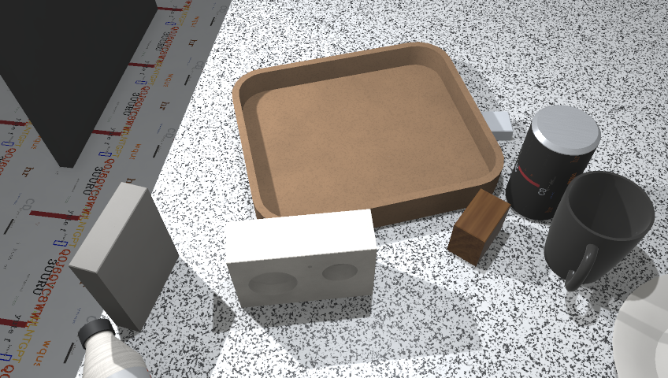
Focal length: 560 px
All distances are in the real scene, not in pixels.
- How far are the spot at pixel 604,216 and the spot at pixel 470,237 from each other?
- approx. 6 inches
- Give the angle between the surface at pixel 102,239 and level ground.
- approx. 0°
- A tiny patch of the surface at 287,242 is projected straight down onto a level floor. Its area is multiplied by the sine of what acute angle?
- approx. 90°
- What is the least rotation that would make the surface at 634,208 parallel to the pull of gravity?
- approx. 2°
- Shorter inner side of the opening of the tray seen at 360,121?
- approx. 9 inches
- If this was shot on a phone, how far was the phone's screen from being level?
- approx. 36°
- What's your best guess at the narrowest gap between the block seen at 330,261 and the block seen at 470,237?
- approx. 3 inches
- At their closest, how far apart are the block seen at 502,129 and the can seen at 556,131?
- approx. 2 inches
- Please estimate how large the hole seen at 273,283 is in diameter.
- approx. 2 inches
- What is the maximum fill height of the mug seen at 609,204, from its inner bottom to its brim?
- approx. 4 inches
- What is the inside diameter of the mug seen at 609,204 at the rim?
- approx. 3 inches
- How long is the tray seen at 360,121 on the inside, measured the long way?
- approx. 11 inches
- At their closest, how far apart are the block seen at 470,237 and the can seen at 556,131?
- approx. 1 inch
